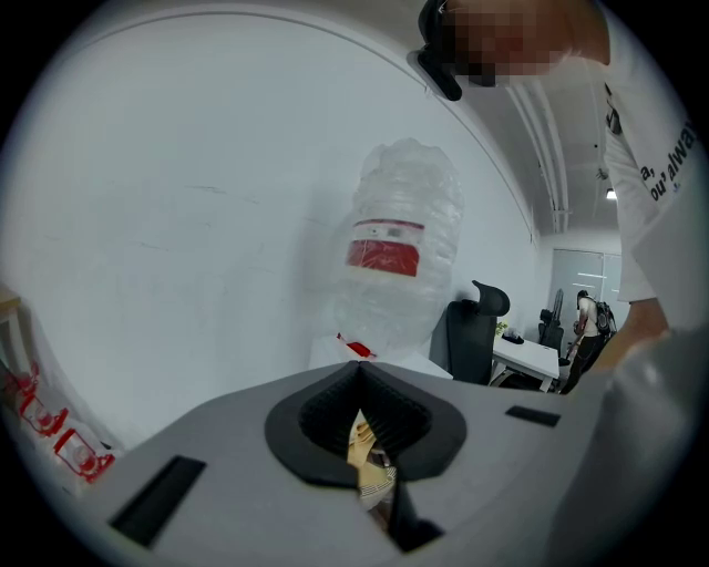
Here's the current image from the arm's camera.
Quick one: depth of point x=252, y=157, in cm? 33.2 centimetres
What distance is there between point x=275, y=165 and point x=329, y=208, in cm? 19.0 centimetres
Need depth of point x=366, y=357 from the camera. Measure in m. 0.334 metres
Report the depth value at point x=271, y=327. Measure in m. 0.413 metres
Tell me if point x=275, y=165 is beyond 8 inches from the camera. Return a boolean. true
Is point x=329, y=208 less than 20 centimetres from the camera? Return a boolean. false
